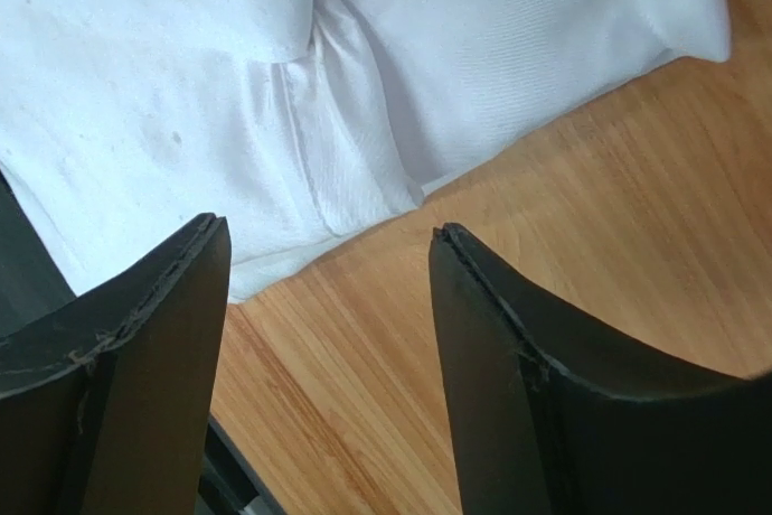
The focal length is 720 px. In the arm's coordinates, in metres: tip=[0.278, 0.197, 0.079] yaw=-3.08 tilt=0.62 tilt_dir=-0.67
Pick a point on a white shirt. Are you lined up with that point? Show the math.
White shirt: pixel (244, 3)
Going straight down, the gripper lands at: (407, 151)
Offset right in the picture ≈ -0.038 m
Offset up in the picture ≈ 0.036 m
Picture right, in the arm's axes = (cos(yaw), sin(yaw)) = (cos(-3.08), sin(-3.08)) = (-0.998, -0.062)
Picture up, in the arm's axes = (-sin(yaw), cos(yaw)) = (0.062, -0.998)
Move = offset right × picture right + offset up × picture up = -0.038 × (-0.998, -0.062) + 0.036 × (0.062, -0.998) = (0.040, -0.034) m
Target = tip + move = (0.278, 0.197) + (0.040, -0.034) = (0.318, 0.163) m
Length of the move = √(0.040² + (-0.034)²) = 0.052 m
Lined up (within 0.02 m)? 0.052 ≥ 0.02, so no
